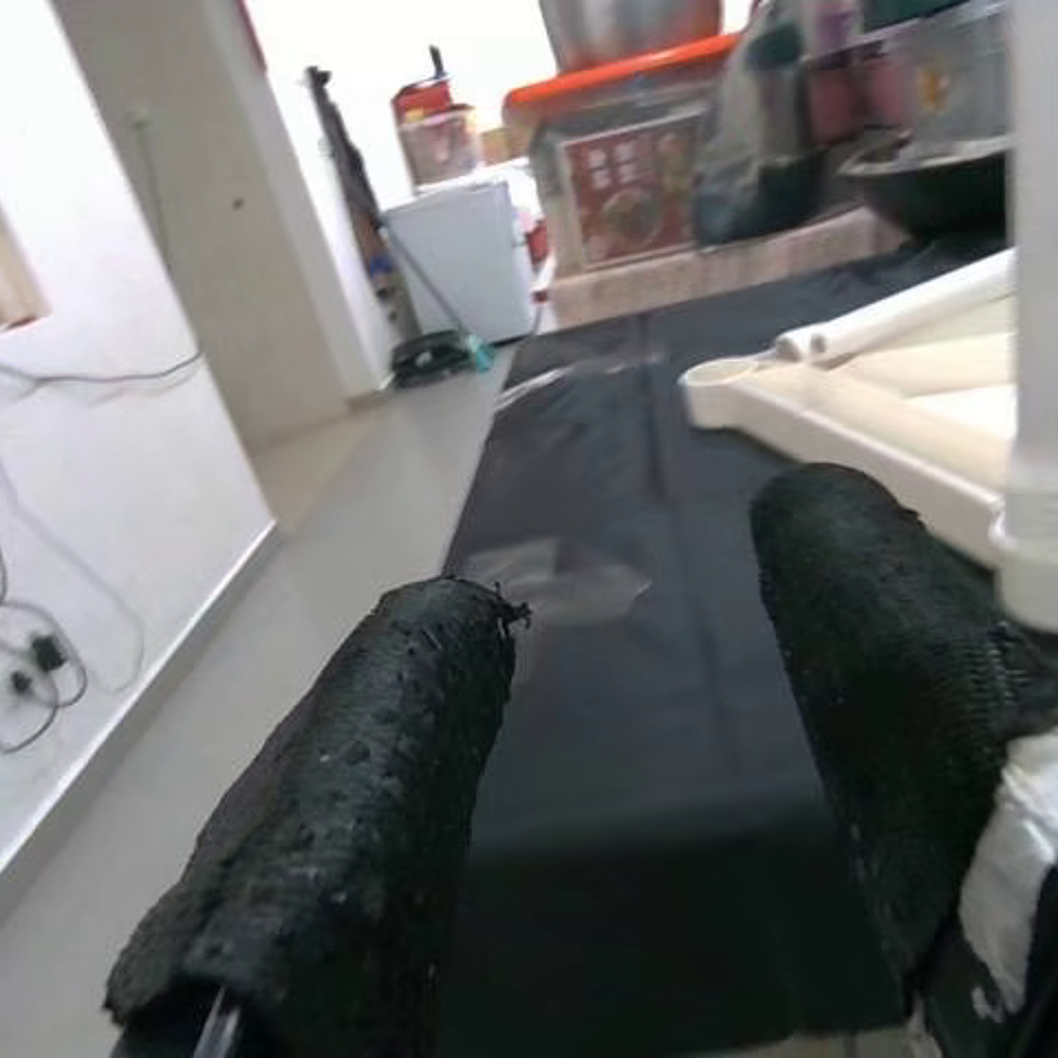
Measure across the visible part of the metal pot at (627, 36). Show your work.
True span ≈ 23.3 cm
Edges: (549, 36), (708, 36)
Apparent span = 708 - 549 = 159 px
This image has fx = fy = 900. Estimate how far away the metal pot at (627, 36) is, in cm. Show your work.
Depth = focal length · true span / apparent span = 900 · 23.3 / 159 = 131.9 cm
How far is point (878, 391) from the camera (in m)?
0.55
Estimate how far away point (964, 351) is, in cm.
58.8
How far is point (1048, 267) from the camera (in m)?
0.30
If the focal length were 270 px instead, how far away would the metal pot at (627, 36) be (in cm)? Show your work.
Depth = focal length · true span / apparent span = 270 · 23.3 / 159 = 39.6 cm
